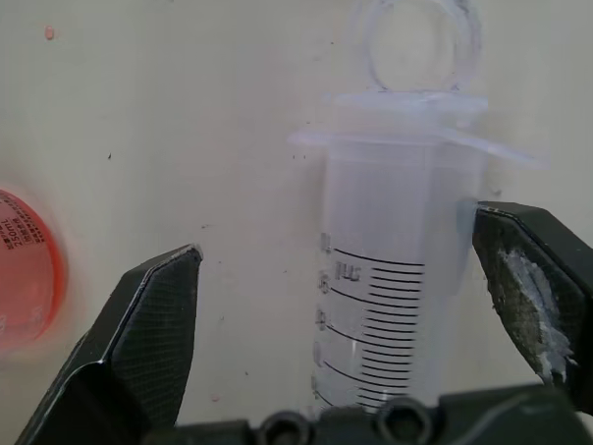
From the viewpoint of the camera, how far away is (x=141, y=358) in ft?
0.222

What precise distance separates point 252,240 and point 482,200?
0.066m

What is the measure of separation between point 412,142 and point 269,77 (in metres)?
0.051

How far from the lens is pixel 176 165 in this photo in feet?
0.403

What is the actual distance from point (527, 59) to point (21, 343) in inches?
7.45

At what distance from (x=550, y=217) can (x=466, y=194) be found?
1.7 cm

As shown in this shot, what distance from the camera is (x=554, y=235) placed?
7.0 centimetres

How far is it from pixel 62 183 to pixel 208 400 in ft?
0.294

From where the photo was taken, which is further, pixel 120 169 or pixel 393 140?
pixel 120 169

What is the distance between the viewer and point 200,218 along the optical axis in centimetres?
12.2

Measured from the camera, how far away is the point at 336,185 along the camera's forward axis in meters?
0.090

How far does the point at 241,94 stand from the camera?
0.378 ft

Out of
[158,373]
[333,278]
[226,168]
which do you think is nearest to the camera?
[158,373]

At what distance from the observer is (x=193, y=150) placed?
0.121m

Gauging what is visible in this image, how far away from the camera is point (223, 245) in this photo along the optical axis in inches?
4.73

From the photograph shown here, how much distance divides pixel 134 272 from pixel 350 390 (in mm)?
59

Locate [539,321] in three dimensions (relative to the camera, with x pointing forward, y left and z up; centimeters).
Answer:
(7.0, -4.4, -1.8)

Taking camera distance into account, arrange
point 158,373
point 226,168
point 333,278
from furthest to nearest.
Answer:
point 226,168 → point 333,278 → point 158,373

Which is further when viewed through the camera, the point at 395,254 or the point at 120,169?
the point at 120,169

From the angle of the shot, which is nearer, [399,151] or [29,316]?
[399,151]

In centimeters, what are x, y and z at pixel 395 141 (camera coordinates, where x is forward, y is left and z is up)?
(8.3, -2.1, 1.7)

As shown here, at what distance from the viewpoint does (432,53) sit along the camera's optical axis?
0.316 feet

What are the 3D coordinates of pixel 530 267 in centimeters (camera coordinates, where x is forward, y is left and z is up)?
(7.1, -4.4, -0.8)
